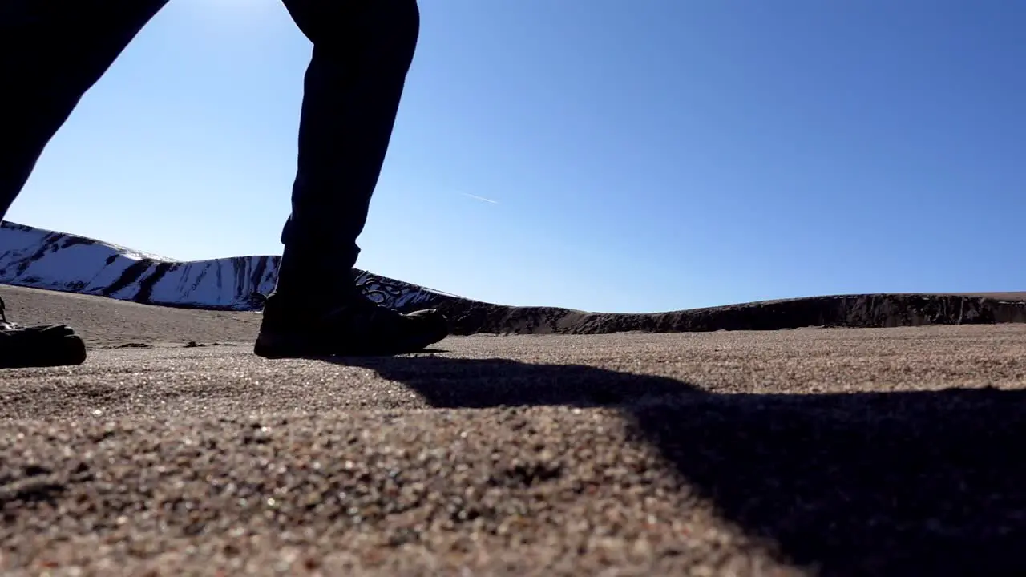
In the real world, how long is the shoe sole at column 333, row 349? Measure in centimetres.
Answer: about 29.6 centimetres
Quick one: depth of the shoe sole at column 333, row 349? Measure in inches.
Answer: about 59.3 inches
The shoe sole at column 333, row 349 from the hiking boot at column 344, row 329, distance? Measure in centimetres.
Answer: about 3.5 centimetres
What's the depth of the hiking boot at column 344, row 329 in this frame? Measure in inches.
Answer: about 59.1 inches
